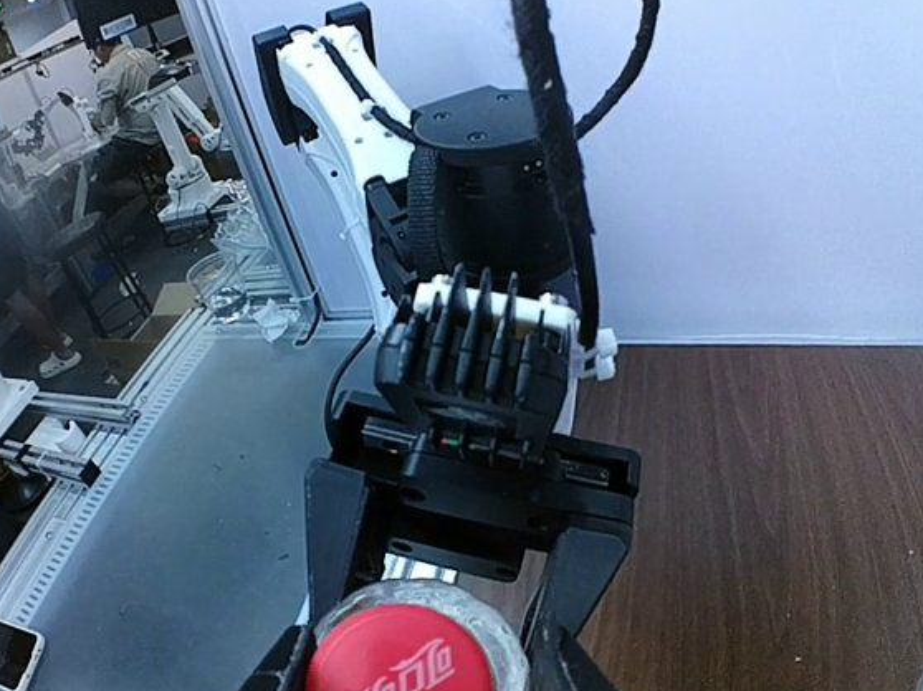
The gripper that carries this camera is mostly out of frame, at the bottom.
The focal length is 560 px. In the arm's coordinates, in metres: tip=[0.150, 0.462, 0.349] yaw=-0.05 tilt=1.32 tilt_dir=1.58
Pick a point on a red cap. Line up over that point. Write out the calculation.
Red cap: pixel (401, 683)
Spot straight below the gripper: (427, 657)
Gap right in the image ≈ 0.000 m
Gap up in the image ≈ -0.011 m
Image right, in the arm's axes = (cos(yaw), sin(yaw)) = (cos(-0.05), sin(-0.05)) = (0.999, -0.050)
Image up, in the arm's axes = (-sin(yaw), cos(yaw)) = (0.050, 0.999)
Move = gap right × image right + gap up × image up = 0.000 × (0.999, -0.050) + (-0.011) × (0.050, 0.999) = (-0.001, -0.011) m
New position = tip + move = (0.150, 0.462) + (-0.001, -0.011) = (0.149, 0.451) m
Length of the move = √((-0.001)² + (-0.011)²) = 0.011 m
Lined up before moving (within 0.02 m)? 0.011 < 0.02, so yes
